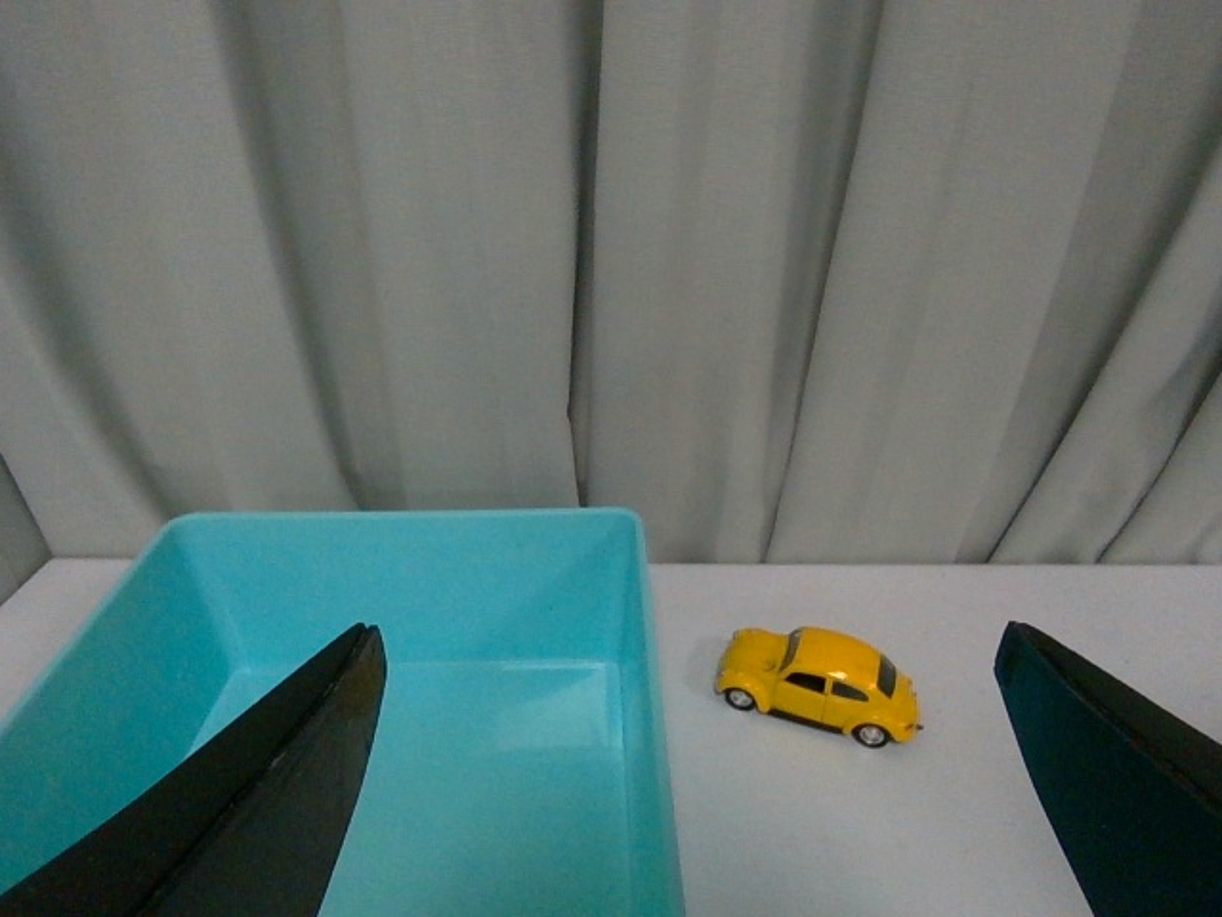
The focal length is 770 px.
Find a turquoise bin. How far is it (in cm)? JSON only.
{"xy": [516, 797], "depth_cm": 36.7}
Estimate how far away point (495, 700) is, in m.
0.417
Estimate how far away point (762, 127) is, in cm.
35.9
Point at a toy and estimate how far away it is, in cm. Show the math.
Location: (816, 677)
Edge pixels: (725, 652), (918, 708)
Size in pixels = sqrt((918 - 725)^2 + (708 - 652)^2) = 201 px
Real size ≈ 10.1 cm
Distance = focal length * real size / size in pixels = 770 * 10.1 / 201 = 38.7 cm
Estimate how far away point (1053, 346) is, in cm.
43.6
